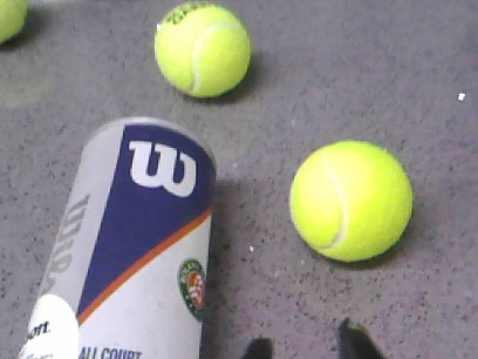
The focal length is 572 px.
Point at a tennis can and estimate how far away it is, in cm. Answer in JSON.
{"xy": [112, 313], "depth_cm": 21.9}
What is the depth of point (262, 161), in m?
0.37
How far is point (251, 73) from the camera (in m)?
0.43
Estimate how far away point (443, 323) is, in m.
0.29
